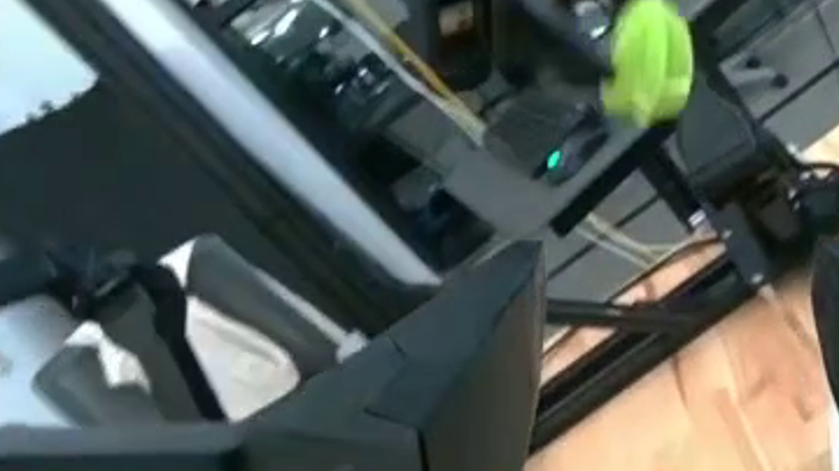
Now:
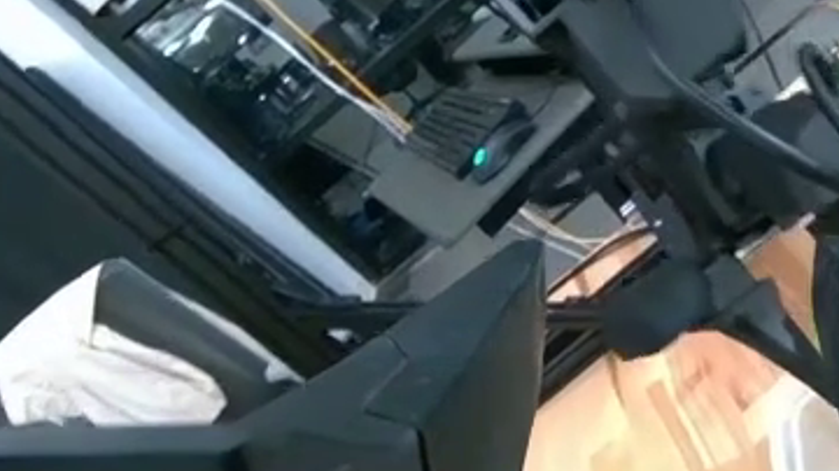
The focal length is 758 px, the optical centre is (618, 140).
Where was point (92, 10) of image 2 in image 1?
[194, 0]
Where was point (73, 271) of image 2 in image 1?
[171, 244]
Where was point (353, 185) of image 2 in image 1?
[419, 179]
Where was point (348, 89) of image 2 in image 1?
[424, 85]
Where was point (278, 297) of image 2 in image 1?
[368, 280]
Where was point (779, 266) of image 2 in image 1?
out of view
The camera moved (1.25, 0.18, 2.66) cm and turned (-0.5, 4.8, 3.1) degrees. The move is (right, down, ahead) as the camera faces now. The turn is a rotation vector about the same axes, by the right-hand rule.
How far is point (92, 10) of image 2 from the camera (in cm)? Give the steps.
Match in image 1: (194, 0)
Lens distortion: small
With the camera's turn undone = (194, 0) rotated by (0.5, -4.8, -3.1) degrees = (98, 12)
Disparity in x = 98 - 92 = 6 px, too small to triangulate
Estimated depth ≈ 341.8 cm
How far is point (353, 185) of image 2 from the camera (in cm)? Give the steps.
Match in image 1: (419, 179)
Lens distortion: small
With the camera's turn undone = (419, 179) rotated by (0.5, -4.8, -3.1) degrees = (352, 186)
Disparity in x = 352 - 353 = -1 px, too small to triangulate
Estimated depth ≈ 398.4 cm
